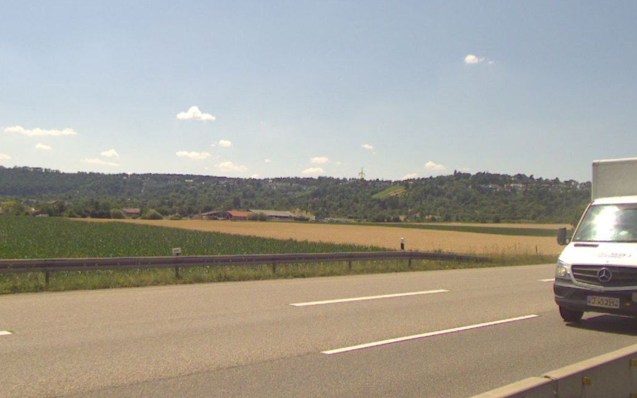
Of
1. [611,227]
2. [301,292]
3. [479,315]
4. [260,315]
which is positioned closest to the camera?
[260,315]

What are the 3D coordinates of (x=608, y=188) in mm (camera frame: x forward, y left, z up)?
(13178, -5769, 170)

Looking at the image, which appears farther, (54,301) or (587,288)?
(54,301)

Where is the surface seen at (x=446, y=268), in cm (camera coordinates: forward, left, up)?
(2622, -525, -282)

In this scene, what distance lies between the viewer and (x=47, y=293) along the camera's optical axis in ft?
43.9

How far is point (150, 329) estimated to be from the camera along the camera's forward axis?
888cm

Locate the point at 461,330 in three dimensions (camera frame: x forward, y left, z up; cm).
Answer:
(969, -217, -197)

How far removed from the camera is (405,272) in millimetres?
23496

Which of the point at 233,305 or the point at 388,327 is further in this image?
the point at 233,305

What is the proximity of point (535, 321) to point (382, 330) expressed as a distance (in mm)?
3089

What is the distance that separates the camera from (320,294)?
1460 centimetres

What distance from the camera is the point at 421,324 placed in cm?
1028

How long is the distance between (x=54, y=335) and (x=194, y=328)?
6.84ft

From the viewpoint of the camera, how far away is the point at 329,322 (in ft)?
33.7

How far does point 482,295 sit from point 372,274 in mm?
6955

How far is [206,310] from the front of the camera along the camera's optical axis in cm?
1111

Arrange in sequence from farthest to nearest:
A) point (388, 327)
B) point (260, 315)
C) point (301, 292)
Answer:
1. point (301, 292)
2. point (260, 315)
3. point (388, 327)

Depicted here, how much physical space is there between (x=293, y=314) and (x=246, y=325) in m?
1.59

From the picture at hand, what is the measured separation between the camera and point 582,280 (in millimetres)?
10976

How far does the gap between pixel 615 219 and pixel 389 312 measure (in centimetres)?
473

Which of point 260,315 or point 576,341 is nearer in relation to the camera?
point 576,341

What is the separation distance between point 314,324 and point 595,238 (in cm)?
537

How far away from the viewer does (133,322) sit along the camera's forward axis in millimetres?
9507
